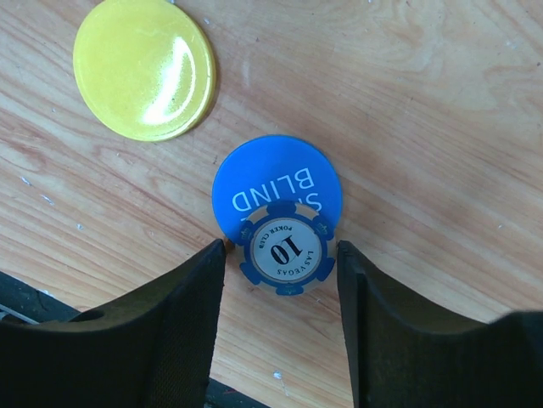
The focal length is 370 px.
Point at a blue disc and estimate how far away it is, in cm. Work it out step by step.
Position in the image: (277, 169)
Opposite edges: (212, 194), (338, 177)
Size in the image = sqrt((338 - 212)^2 + (194 - 177)^2) = 127 px
Actual size: about 4.8 cm
Distance from the camera = focal length * actual size / size in the image = 370 * 4.8 / 127 = 14.0 cm
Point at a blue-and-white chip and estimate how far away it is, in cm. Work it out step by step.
Position in the image: (286, 242)
Opposite edges: (286, 201), (286, 295)
Size in the image = 295 - 201 = 94 px
Actual size: about 3.8 cm
Distance from the camera = focal length * actual size / size in the image = 370 * 3.8 / 94 = 15.0 cm
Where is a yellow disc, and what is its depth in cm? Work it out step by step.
Position in the image: (143, 65)
Opposite edges: (74, 70), (214, 70)
Size in the image = 214 - 74 = 140 px
Actual size: about 5.0 cm
Distance from the camera = focal length * actual size / size in the image = 370 * 5.0 / 140 = 13.2 cm
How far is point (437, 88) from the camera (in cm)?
13.1
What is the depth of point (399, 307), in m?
0.08
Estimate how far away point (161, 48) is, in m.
0.12
